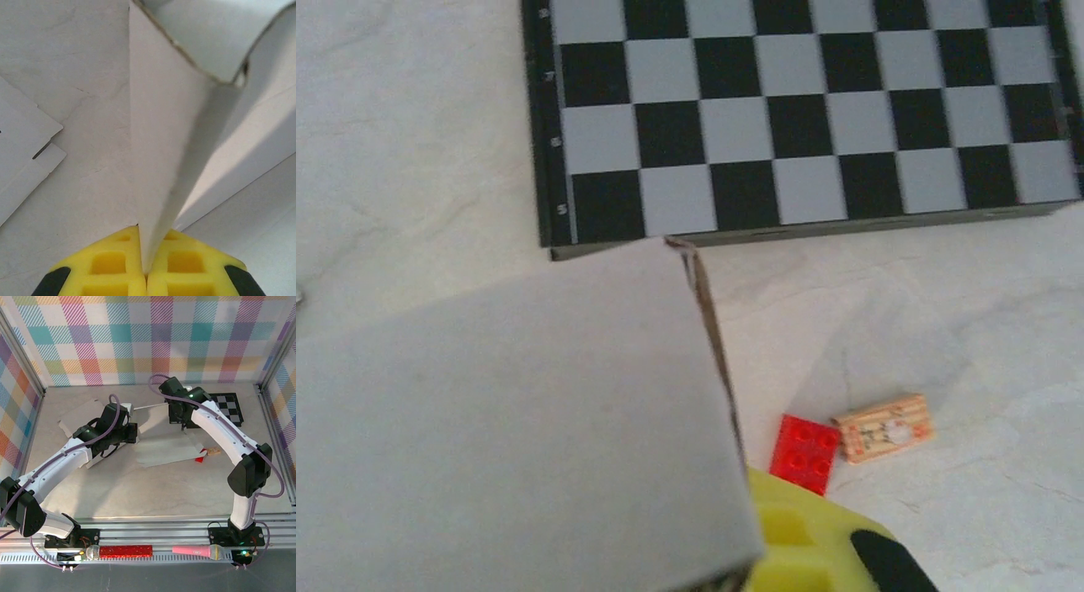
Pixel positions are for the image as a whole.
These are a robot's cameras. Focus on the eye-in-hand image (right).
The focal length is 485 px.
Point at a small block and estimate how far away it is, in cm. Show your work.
Location: (885, 427)
Endpoints: (878, 404), (893, 452)
Size in pixels = √((893 - 878)² + (452 - 404)²) = 50 px
Real size ≈ 3.1 cm
Depth = focal length · real size / size in pixels = 485 · 3.1 / 50 = 30.1 cm
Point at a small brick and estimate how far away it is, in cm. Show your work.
Location: (806, 452)
Endpoints: (775, 445), (834, 462)
Size in pixels = √((834 - 775)² + (462 - 445)²) = 61 px
Real size ≈ 3.5 cm
Depth = focal length · real size / size in pixels = 485 · 3.5 / 61 = 27.8 cm
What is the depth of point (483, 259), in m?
0.300
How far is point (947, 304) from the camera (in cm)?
33.3
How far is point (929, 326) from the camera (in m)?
0.330
